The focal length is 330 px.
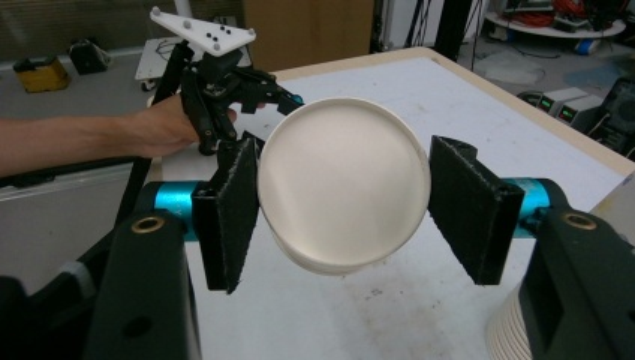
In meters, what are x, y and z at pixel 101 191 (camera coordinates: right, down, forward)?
(-0.881, 0.048, 1.319)

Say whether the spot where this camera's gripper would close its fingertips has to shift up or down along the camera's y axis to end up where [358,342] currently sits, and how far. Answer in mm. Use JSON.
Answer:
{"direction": "down", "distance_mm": 116}

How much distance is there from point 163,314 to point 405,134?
0.279 feet

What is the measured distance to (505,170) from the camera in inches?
15.20

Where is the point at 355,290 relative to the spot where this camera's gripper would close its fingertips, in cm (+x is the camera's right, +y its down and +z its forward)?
(2.4, 8.7, 16.2)

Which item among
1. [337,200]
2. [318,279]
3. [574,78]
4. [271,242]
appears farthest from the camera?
[574,78]

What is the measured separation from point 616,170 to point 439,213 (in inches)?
16.53

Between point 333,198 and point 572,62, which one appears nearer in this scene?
point 333,198

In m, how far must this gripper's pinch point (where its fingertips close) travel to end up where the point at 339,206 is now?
0.010

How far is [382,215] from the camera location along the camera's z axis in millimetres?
102

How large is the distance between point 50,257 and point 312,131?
4.424 feet

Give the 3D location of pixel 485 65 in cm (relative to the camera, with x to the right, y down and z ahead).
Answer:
(118.0, -79.8, 226.2)

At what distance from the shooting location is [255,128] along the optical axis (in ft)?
1.513

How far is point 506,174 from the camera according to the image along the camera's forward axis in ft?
1.247

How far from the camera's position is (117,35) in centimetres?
227.4

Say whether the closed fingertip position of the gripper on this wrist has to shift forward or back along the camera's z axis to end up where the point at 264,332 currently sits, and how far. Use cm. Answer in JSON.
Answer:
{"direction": "forward", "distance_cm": 13.8}

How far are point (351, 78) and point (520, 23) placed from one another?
2.569m

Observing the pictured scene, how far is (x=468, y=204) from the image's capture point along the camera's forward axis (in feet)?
0.282

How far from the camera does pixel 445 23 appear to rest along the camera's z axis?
138.2 centimetres

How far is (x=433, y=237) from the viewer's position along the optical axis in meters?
0.314

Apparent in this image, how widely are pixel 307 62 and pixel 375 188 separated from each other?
1950 mm

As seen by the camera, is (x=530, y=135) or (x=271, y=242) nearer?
(x=271, y=242)

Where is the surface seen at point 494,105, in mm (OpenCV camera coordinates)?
(276, -114, 502)

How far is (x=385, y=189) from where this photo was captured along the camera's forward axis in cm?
10.4

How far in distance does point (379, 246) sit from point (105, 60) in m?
2.743

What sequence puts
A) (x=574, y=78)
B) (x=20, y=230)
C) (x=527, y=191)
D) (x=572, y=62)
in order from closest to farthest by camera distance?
(x=527, y=191), (x=20, y=230), (x=574, y=78), (x=572, y=62)

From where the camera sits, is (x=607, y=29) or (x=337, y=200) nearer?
(x=337, y=200)
